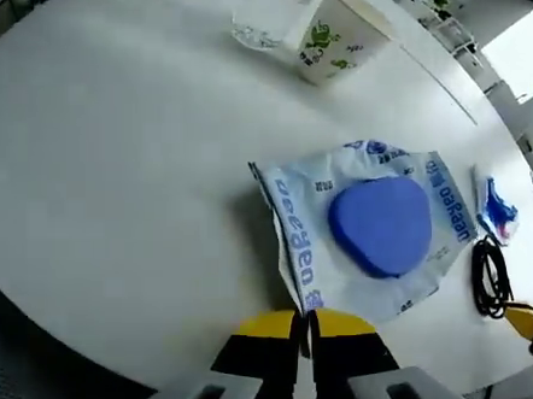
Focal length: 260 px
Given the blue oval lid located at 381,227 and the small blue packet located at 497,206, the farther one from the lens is the small blue packet.
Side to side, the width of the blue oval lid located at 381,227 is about 2.7 in.
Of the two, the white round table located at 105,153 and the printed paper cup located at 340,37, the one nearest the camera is the white round table.
